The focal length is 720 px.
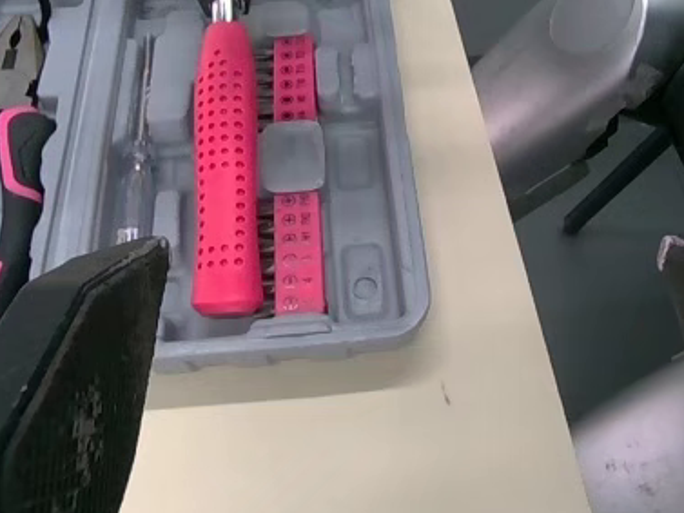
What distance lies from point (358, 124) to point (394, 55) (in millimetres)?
32

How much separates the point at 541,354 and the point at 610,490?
0.166m

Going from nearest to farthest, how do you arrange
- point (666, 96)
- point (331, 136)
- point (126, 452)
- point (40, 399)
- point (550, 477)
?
1. point (40, 399)
2. point (126, 452)
3. point (550, 477)
4. point (331, 136)
5. point (666, 96)

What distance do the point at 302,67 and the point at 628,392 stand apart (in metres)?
0.250

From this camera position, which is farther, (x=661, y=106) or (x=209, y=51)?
(x=661, y=106)

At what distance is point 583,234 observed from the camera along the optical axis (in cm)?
99.5

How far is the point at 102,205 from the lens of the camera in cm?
24.8

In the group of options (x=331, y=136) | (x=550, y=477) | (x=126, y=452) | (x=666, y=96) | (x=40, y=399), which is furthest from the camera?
(x=666, y=96)

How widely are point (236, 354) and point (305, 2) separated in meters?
0.162

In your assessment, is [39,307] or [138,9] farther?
[138,9]

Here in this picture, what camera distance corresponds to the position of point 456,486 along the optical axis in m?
0.212

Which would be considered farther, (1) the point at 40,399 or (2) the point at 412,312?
(2) the point at 412,312

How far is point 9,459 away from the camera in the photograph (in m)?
0.059

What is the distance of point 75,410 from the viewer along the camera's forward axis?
0.070 m

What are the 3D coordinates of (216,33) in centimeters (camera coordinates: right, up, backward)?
(-4.5, 8.0, -25.2)

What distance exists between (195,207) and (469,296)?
0.326 ft

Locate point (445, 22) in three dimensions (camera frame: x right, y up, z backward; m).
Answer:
(0.045, 0.101, -0.299)

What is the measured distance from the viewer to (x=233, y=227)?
0.763 feet

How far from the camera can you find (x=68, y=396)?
6.8 centimetres

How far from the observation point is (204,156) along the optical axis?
0.798ft

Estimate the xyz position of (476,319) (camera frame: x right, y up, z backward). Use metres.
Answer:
(0.044, -0.020, -0.236)

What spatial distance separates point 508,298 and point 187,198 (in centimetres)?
11.6

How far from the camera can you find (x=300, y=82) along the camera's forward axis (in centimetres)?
27.2
